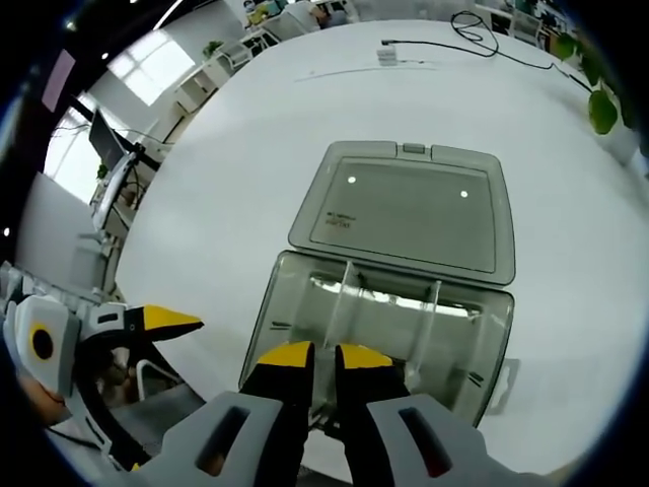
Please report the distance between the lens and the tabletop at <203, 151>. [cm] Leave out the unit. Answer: 38
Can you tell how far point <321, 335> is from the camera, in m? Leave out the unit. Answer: 0.17
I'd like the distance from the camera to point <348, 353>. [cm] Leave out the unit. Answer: 10
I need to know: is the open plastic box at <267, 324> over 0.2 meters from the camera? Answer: no
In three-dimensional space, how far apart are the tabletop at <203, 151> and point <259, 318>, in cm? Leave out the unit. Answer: 42
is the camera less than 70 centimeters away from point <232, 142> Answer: yes
